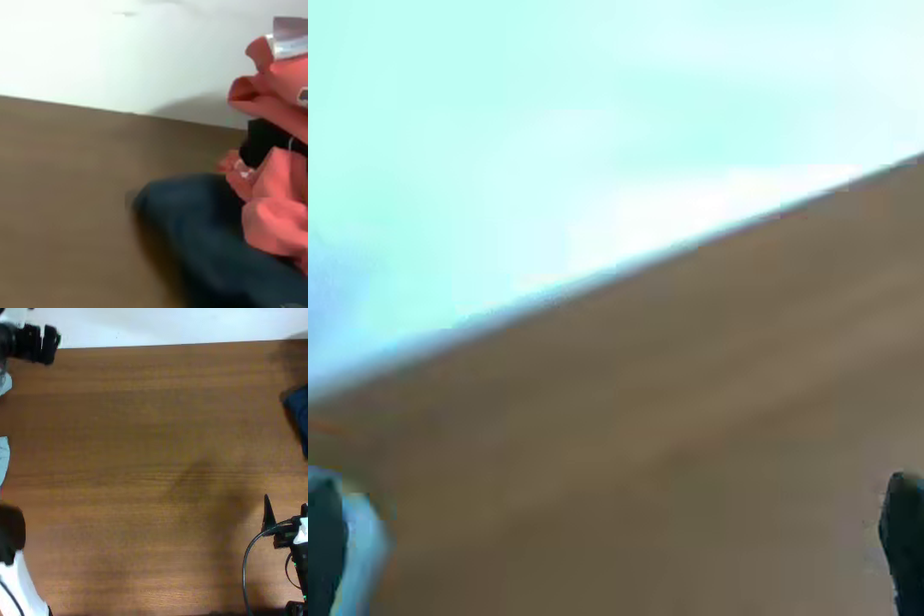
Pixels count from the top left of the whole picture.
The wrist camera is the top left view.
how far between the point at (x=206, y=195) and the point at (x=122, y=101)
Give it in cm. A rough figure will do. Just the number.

24

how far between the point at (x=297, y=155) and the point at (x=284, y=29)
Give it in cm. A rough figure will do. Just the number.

10

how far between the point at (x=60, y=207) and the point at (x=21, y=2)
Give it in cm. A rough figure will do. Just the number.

25

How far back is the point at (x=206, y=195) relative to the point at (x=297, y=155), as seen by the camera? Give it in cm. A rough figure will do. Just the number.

6

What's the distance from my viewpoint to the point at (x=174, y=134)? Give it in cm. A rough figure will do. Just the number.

61

